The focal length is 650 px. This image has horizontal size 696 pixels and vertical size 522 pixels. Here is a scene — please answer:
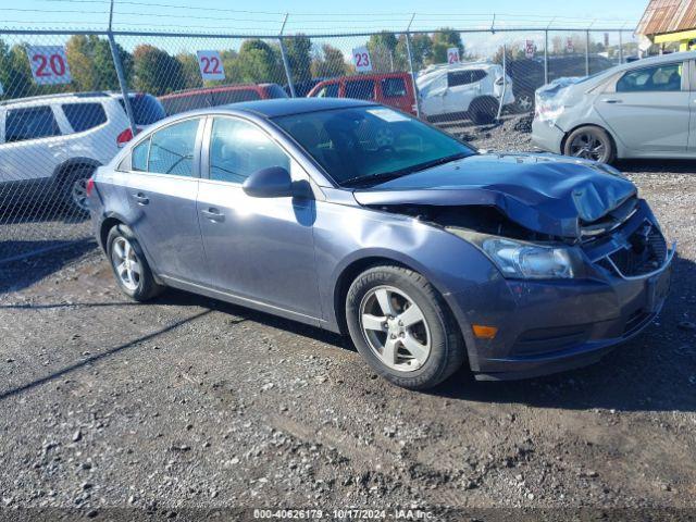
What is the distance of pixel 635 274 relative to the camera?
3.57m

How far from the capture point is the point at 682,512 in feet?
8.63

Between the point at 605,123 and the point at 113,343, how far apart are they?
688 centimetres

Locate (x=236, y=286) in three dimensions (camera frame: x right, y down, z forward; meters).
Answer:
(-0.79, 0.18, 4.63)

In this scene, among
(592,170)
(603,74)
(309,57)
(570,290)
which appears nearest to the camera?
(570,290)

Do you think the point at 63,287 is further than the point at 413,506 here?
Yes

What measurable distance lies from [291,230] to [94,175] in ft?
9.00

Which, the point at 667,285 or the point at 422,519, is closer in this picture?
the point at 422,519

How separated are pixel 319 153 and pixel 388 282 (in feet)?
3.60

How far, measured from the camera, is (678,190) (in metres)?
7.61

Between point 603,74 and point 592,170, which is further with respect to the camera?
point 603,74

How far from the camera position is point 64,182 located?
9664 millimetres

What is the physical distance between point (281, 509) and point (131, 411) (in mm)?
1468

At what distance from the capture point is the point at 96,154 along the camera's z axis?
9.72 m

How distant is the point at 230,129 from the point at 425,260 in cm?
200

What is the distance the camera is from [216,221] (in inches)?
180

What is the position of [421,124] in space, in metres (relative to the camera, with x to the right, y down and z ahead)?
(0.58, -1.08, 5.12)

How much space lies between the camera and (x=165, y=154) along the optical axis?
204 inches

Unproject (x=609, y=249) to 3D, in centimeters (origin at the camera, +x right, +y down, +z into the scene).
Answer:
(141, -6, 351)

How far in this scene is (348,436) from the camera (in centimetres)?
340

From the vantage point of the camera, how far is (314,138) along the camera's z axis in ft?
14.3

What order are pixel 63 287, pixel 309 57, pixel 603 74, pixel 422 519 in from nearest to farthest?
pixel 422 519 < pixel 63 287 < pixel 603 74 < pixel 309 57

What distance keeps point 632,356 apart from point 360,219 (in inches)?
71.9
